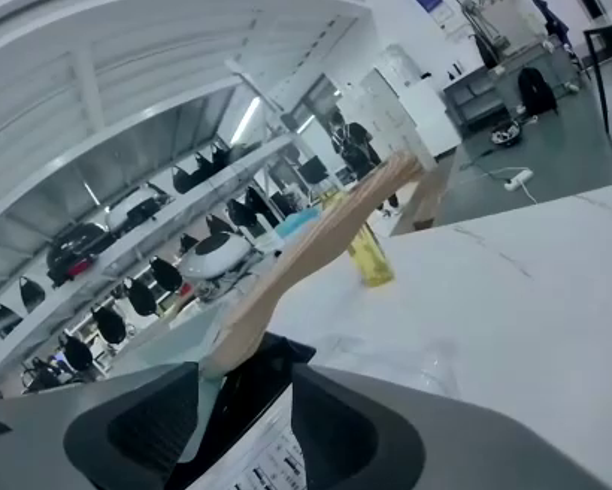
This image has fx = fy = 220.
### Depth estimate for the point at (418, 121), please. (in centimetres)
294.0 cm

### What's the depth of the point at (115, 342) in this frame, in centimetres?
87.3 cm

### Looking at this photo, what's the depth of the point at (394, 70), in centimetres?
275.0 cm

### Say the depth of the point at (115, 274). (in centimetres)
92.1 cm

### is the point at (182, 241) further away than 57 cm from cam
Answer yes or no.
yes

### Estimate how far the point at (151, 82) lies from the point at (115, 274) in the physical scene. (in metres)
1.850 m

